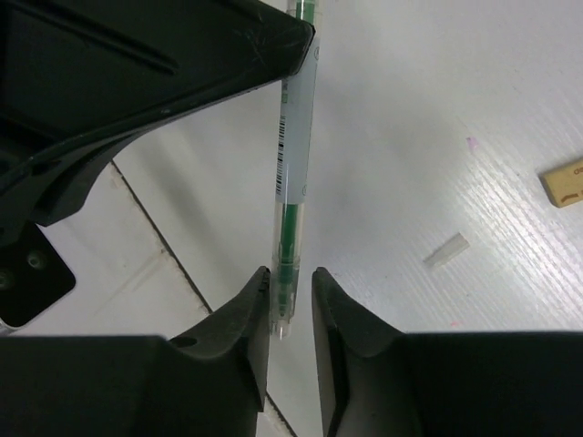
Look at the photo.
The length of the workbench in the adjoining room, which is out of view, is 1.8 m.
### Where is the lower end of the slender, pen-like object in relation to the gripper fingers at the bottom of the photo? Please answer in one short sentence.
The lower end of the slender object is between the two gripper fingers.

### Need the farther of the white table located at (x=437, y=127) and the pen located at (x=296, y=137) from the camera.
the white table

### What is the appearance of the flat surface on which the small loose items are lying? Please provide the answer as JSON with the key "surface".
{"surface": "pale, whitish tabletop"}

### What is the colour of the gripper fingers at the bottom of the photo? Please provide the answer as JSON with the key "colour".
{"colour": "black"}

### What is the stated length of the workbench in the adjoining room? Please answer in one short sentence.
The stated length of the workbench is 1.8 m.

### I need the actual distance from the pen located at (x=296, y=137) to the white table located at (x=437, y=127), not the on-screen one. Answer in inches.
6.9 in

